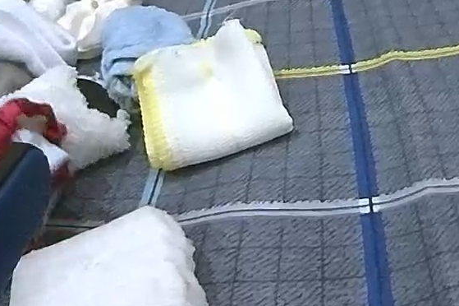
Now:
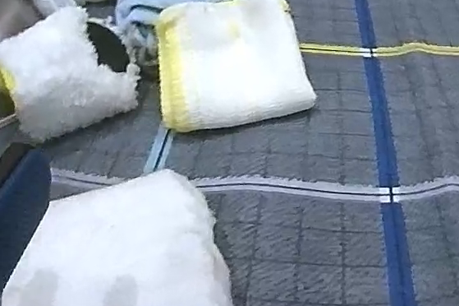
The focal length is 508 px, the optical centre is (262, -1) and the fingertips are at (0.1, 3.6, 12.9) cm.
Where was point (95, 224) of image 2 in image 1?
[83, 261]
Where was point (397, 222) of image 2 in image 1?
[376, 231]
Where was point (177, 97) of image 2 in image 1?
[159, 138]
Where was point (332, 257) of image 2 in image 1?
[312, 272]
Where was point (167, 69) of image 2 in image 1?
[148, 114]
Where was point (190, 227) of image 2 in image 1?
[165, 256]
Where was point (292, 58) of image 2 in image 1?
[265, 87]
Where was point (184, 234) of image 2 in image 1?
[160, 263]
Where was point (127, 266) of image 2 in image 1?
[111, 296]
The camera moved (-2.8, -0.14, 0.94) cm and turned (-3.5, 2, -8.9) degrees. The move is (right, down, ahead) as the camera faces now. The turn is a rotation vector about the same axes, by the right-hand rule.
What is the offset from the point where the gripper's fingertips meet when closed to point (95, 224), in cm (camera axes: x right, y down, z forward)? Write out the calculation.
Same point in image 1: (83, 261)
Lens distortion: too large to triangulate
Estimated depth ≈ 15.2 cm
Right of the camera ≈ -5.6 cm
Down from the camera ≈ 7.5 cm
From the fingertips = (right, down, depth) - fingertips = (-5.6, 7.5, 15.2) - (0.1, 3.6, 12.9) = (-5.7, 3.9, 2.3) cm
Between the fingers? no
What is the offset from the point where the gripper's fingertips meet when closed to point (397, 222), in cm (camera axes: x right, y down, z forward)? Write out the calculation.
Same point in image 1: (376, 231)
Lens distortion: too large to triangulate
Estimated depth ≈ 18.0 cm
Right of the camera ≈ 5.3 cm
Down from the camera ≈ 8.7 cm
From the fingertips = (right, down, depth) - fingertips = (5.3, 8.7, 18.0) - (0.1, 3.6, 12.9) = (5.2, 5.1, 5.1) cm
Between the fingers? no
